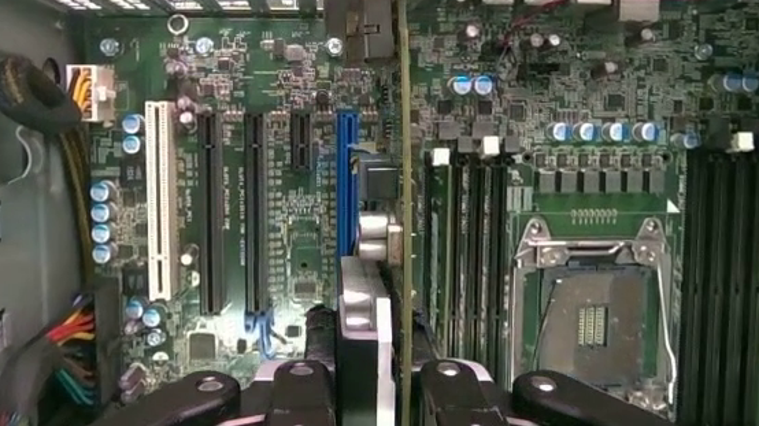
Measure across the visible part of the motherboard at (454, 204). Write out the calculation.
True size: about 27.2 cm
Endpoints: (93, 203), (686, 206)
Size in the image = sqrt((686 - 93)^2 + (206 - 203)^2) = 593 px
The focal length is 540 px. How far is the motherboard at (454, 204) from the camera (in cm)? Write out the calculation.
Distance from the camera = focal length * true size / size in the image = 540 * 27.2 / 593 = 24.8 cm
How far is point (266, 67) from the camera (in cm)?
24.1
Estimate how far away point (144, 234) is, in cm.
24.2
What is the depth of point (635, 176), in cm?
24.3
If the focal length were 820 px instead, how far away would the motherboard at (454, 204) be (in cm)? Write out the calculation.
Distance from the camera = focal length * true size / size in the image = 820 * 27.2 / 593 = 37.6 cm
